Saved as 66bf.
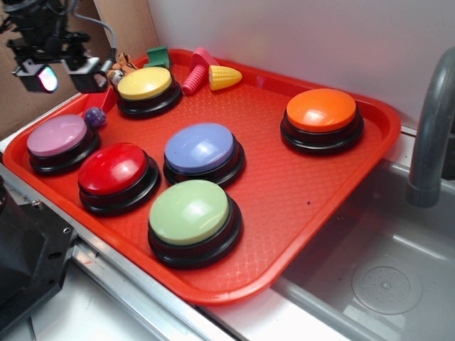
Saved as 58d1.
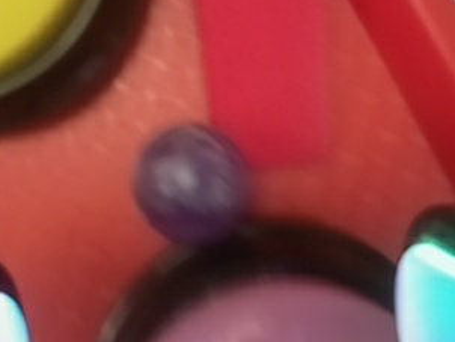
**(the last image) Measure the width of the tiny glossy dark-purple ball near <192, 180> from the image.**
1 in

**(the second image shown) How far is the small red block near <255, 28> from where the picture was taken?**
5 in

